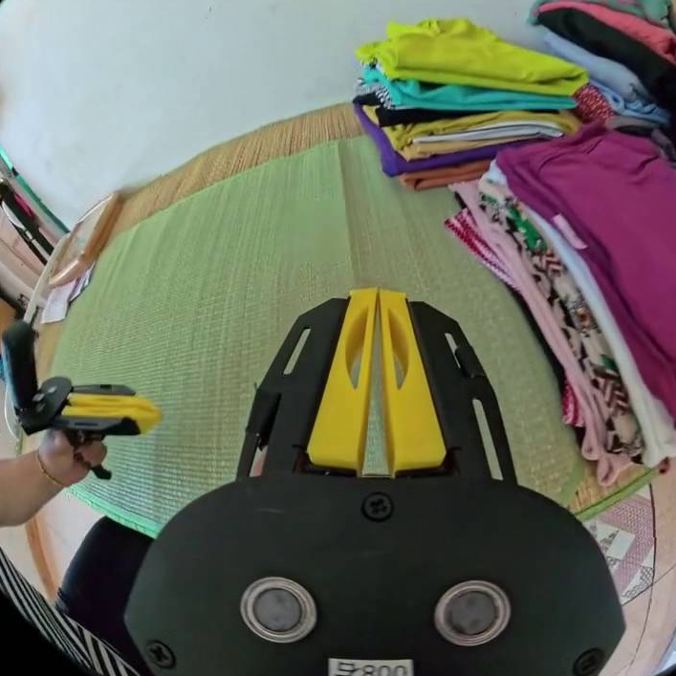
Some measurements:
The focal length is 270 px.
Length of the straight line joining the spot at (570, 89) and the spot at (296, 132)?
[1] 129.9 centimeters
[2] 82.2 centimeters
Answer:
2
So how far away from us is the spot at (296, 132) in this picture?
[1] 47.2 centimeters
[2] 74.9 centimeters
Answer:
2
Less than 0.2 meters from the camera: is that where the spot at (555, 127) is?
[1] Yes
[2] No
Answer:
2
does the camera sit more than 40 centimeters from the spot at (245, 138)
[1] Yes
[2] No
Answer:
1
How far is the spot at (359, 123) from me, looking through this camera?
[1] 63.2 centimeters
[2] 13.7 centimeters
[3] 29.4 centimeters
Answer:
1
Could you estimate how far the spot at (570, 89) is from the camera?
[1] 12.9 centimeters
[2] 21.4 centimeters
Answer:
2
